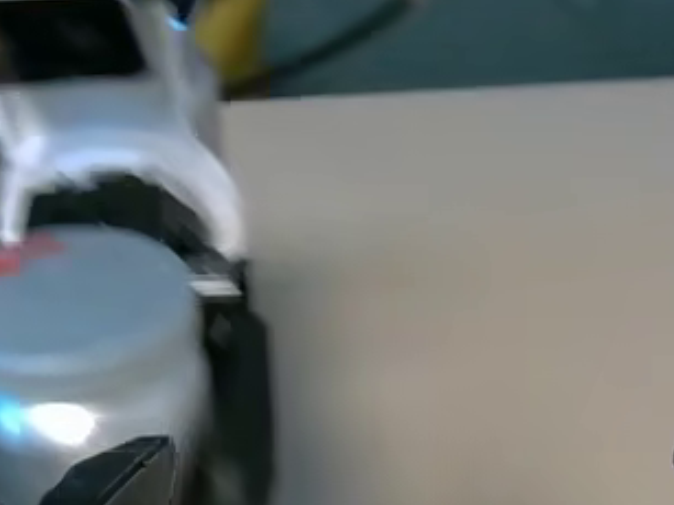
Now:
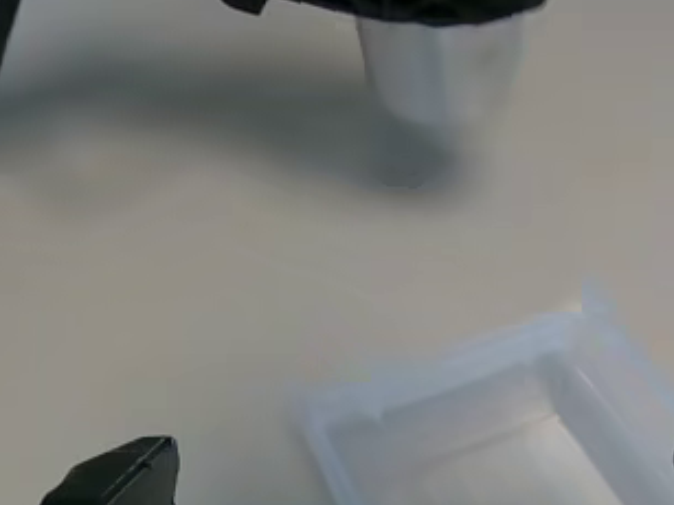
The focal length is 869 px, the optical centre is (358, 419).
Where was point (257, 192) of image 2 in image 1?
out of view
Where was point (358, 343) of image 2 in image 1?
out of view
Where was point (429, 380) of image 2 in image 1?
out of view
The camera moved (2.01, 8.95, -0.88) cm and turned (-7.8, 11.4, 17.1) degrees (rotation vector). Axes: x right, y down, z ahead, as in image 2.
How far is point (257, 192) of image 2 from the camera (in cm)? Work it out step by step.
Same point in image 1: out of view, so can't triangulate
Depth ~ 39.6 cm
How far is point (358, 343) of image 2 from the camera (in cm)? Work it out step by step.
Same point in image 1: out of view, so can't triangulate
Depth ~ 32.6 cm
